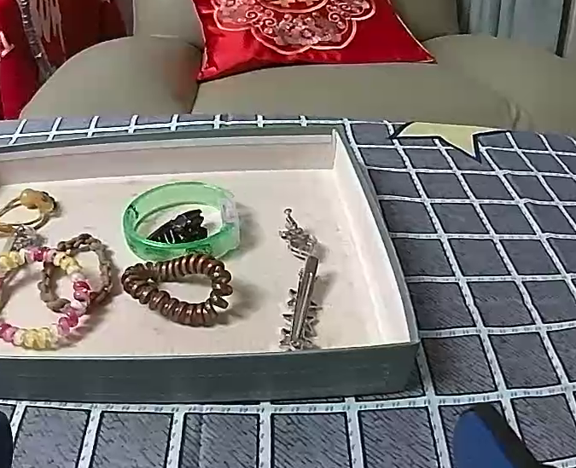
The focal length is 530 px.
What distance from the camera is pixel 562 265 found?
319 millimetres

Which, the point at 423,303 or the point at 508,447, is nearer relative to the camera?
the point at 508,447

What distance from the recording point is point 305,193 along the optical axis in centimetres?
36.9

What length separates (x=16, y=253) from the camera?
280mm

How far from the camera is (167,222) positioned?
0.305m

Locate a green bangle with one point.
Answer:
[182, 213]

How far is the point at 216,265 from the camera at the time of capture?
26.9 centimetres

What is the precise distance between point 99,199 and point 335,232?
16.7 centimetres

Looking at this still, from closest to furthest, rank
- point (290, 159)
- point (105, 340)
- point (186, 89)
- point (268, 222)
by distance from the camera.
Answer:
point (105, 340), point (268, 222), point (290, 159), point (186, 89)

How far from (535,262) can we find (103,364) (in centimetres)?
26.9

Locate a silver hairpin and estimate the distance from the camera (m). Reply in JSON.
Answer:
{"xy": [305, 294], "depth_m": 0.276}

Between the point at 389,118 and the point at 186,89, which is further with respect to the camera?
the point at 186,89

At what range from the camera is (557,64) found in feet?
2.770

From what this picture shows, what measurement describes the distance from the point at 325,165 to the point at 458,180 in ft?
0.351

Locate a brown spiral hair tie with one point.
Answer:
(177, 290)

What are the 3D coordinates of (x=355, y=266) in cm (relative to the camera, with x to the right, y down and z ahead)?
(4.0, 1.9, 31.0)

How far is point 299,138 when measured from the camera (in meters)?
0.383

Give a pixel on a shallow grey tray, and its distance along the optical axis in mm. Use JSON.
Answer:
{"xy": [126, 375], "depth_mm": 211}

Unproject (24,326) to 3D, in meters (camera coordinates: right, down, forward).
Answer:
(-0.142, 0.050, 0.255)

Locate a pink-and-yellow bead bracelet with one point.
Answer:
[28,298]

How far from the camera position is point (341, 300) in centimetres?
28.5

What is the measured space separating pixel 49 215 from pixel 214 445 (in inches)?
8.32
